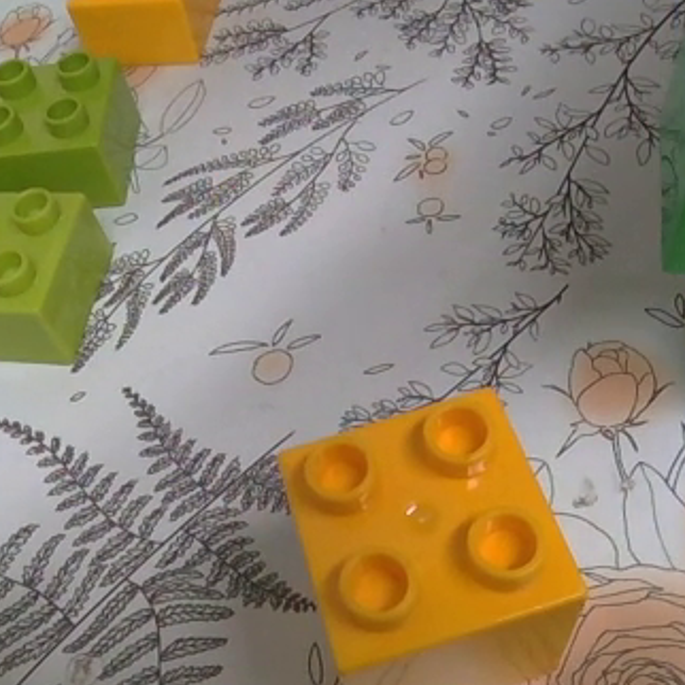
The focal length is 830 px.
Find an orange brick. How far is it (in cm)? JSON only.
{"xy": [447, 581], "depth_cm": 10.1}
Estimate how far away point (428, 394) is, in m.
0.159
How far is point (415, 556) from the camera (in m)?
0.103
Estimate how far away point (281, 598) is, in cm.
14.3
